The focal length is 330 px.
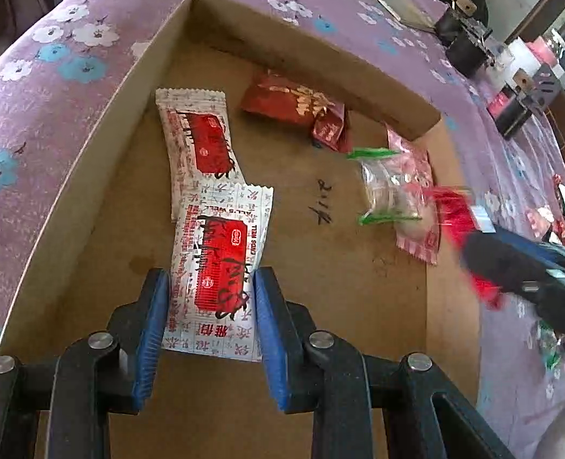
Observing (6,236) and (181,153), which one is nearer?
(6,236)

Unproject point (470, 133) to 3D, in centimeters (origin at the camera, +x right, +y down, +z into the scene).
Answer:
(22.0, -9.8, 32.3)

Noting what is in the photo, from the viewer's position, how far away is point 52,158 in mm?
118

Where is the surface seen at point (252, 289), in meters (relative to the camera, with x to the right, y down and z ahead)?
(-0.011, 0.023, 0.125)

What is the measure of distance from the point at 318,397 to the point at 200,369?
0.068m

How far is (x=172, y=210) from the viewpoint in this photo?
0.445 ft

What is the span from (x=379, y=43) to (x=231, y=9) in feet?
0.684

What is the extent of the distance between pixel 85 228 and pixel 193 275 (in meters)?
0.047

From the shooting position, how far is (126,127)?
0.132m

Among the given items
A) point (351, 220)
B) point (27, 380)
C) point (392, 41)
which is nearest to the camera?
point (27, 380)

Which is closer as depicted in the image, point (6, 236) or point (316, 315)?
point (6, 236)

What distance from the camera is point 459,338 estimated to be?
168 mm

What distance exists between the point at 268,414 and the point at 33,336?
0.323 feet

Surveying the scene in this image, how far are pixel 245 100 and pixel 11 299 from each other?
0.155 metres

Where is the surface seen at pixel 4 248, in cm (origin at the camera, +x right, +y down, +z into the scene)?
(-10.7, 1.1, 9.7)

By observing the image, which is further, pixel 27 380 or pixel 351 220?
pixel 351 220

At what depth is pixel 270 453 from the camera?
12.2 cm

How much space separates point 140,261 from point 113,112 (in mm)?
62

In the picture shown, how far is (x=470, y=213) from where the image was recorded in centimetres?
14.5

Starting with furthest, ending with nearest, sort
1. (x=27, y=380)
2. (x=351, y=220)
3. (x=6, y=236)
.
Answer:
(x=351, y=220), (x=6, y=236), (x=27, y=380)

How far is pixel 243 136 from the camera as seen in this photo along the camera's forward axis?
0.566 ft

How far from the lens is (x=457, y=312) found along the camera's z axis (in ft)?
0.577

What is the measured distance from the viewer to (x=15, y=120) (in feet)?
0.369
